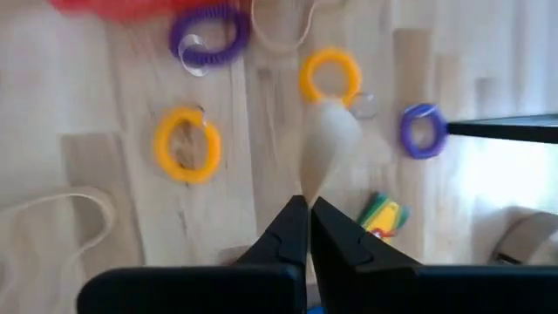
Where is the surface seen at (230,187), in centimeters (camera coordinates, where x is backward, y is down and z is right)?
(-22.6, 2.5, -4.3)

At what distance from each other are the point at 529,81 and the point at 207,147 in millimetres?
325

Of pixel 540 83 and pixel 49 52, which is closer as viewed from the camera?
pixel 49 52

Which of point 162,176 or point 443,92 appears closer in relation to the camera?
point 162,176

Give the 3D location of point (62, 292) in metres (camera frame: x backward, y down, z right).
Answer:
(-0.205, 0.100, -0.163)

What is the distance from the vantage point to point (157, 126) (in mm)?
207

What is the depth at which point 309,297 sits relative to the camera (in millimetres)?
250

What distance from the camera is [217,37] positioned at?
0.685 ft

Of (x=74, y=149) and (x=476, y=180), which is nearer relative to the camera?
(x=74, y=149)

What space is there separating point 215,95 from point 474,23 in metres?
0.249

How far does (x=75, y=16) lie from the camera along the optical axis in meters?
0.187

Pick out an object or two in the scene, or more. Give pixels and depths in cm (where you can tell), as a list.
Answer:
- bench [87, 104]: 19.4 cm
- limp tan rubber band [324, 149]

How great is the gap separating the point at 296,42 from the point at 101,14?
0.454ft

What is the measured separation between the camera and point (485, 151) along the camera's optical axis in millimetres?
283

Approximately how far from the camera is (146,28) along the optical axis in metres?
0.198

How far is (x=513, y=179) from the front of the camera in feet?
0.973

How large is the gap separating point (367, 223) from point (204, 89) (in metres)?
0.173

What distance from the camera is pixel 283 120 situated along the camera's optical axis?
230 millimetres
